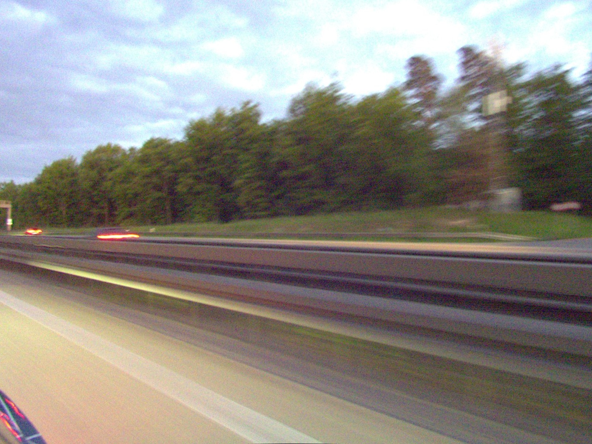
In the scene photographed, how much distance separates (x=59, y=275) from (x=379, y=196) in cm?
3278

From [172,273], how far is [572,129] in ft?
200

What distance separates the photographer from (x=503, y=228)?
2955 centimetres

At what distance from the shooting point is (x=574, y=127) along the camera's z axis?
56.5m

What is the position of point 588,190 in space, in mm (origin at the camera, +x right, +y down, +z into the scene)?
(37767, -3925, 47591)

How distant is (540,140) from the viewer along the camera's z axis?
5891 cm

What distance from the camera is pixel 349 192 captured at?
1706 inches

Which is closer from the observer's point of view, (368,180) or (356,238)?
(356,238)

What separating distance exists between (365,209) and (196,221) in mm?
32650

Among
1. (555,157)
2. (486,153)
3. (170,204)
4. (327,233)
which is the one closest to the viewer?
(486,153)

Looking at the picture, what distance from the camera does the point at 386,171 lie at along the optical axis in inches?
1679

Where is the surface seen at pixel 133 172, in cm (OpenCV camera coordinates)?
(-3463, -1021, 7872)

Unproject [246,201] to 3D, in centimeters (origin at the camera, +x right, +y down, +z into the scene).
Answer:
(-740, -298, 5498)

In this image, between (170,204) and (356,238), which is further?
(170,204)

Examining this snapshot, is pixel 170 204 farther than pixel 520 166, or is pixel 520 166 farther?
pixel 170 204

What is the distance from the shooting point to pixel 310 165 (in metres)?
45.6

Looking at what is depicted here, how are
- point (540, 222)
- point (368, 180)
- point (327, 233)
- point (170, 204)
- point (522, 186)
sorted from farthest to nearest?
point (170, 204), point (522, 186), point (368, 180), point (327, 233), point (540, 222)

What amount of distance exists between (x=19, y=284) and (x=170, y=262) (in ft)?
15.2

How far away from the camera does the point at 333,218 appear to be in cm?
3983

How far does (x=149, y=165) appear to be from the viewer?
7028 cm

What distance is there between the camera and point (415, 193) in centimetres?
3392

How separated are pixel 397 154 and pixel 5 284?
117 feet

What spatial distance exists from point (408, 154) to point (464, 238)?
16402mm
